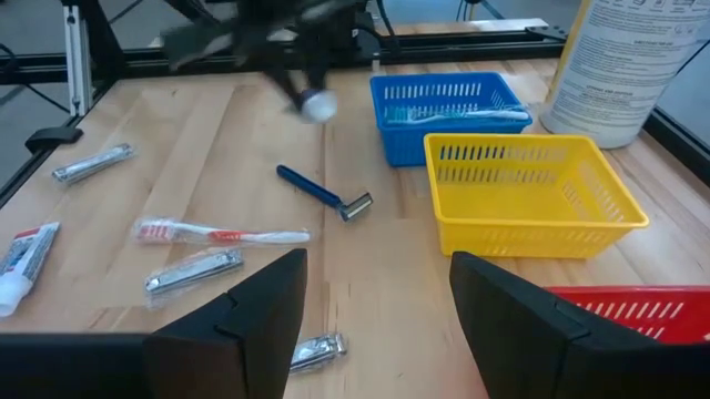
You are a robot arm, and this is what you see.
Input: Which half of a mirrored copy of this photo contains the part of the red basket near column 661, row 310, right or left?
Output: Left
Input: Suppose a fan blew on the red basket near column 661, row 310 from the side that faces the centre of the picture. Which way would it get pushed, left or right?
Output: Right
